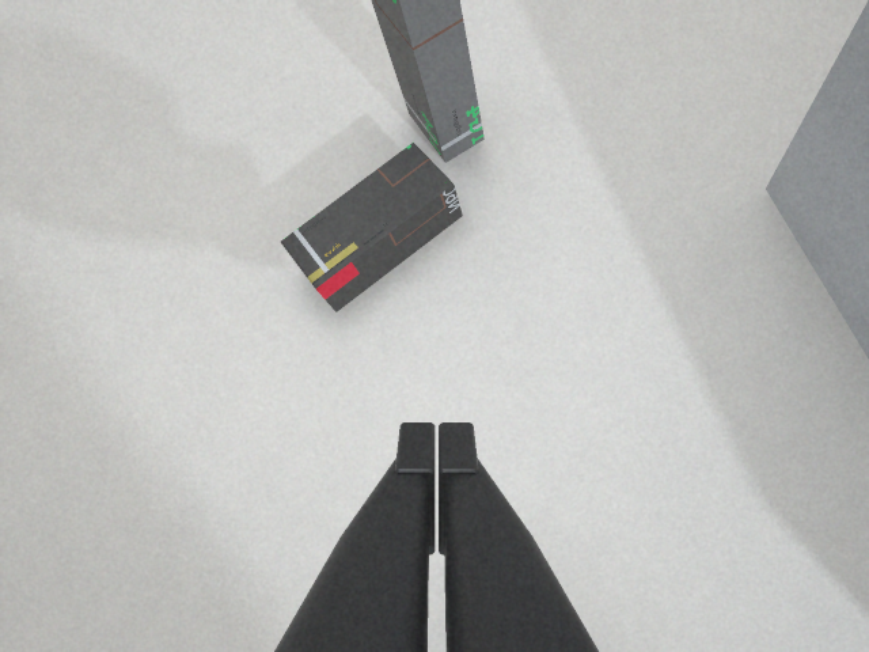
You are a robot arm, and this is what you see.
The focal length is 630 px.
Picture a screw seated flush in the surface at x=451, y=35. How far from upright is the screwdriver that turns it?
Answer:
90 degrees
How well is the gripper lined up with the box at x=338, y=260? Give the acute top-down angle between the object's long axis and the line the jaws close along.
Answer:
37 degrees
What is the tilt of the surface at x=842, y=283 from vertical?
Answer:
0 degrees
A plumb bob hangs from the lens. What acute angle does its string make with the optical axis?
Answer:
23 degrees
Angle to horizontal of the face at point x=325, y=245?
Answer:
0 degrees
